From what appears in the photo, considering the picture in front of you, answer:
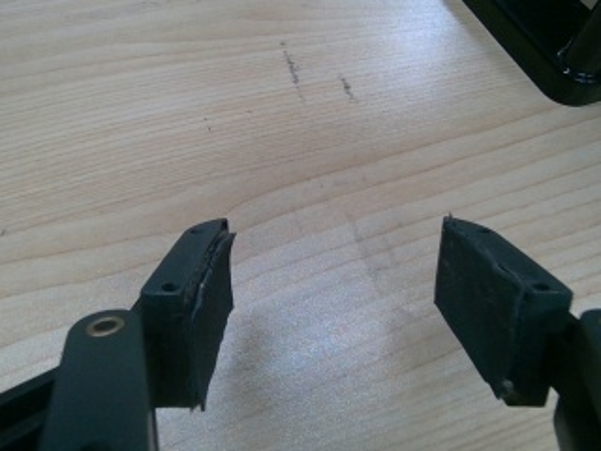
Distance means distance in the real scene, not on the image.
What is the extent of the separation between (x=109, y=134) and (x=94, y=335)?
129mm

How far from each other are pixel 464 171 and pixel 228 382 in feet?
0.38

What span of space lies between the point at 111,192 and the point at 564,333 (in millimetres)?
149

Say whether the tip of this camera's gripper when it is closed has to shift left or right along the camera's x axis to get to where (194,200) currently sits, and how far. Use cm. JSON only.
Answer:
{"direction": "left", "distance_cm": 4.8}

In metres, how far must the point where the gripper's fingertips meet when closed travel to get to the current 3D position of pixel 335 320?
0.03

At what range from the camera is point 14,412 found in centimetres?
6.0

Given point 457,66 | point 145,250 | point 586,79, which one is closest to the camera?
point 145,250

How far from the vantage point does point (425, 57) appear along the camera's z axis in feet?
0.63

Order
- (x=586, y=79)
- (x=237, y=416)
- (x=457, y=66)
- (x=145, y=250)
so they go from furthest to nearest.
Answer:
(x=457, y=66), (x=586, y=79), (x=145, y=250), (x=237, y=416)

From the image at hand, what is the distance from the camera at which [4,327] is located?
0.13m

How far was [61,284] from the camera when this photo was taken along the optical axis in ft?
0.45

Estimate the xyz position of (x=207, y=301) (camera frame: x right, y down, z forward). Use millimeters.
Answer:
(-18, 15, 78)

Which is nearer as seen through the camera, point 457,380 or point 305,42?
point 457,380

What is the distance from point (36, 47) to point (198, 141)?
0.10 metres

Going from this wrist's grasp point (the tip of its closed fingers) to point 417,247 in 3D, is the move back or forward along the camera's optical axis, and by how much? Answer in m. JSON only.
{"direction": "forward", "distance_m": 0.031}

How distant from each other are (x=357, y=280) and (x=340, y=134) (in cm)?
6.5

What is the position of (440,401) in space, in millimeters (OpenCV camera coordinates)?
(41, 52, 120)

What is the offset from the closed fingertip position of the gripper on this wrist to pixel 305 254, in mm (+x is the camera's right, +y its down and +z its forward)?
(-6, 3, 30)

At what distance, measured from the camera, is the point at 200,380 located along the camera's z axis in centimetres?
7.3

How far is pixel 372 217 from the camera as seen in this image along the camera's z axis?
0.15m

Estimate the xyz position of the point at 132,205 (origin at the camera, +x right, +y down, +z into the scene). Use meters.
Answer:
(-0.064, -0.007, 0.153)

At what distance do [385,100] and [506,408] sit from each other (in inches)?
4.93

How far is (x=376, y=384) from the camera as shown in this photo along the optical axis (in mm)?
123

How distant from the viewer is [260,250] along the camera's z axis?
0.14m

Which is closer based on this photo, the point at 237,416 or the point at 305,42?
the point at 237,416

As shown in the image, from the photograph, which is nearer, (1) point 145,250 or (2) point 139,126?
(1) point 145,250

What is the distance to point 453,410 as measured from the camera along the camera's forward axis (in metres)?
0.12
